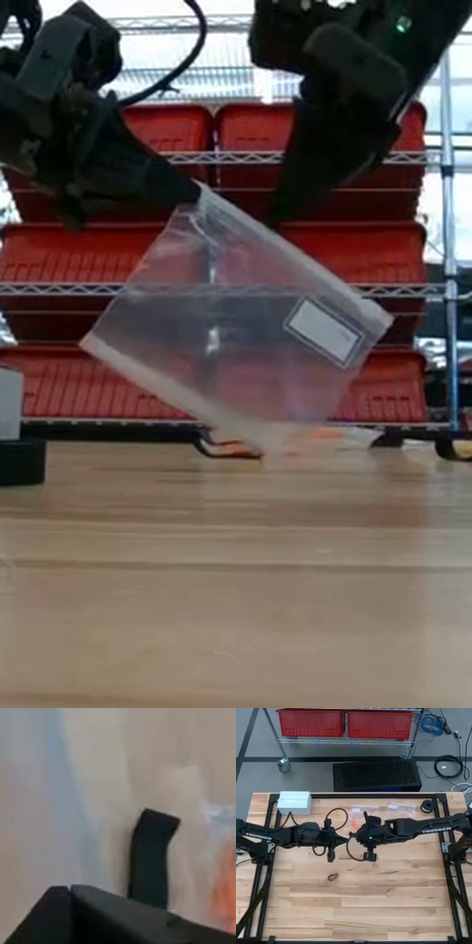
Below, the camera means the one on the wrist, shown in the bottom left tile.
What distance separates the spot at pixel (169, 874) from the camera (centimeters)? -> 29.2 centimeters or so.
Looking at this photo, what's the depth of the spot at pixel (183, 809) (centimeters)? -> About 30.6 centimeters from the camera.
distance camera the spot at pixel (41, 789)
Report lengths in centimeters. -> 27.9 centimeters, roughly.
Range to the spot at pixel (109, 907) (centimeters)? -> Around 9.0 centimeters.
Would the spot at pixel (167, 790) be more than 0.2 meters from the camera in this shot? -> Yes.
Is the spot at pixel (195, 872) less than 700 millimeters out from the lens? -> Yes.
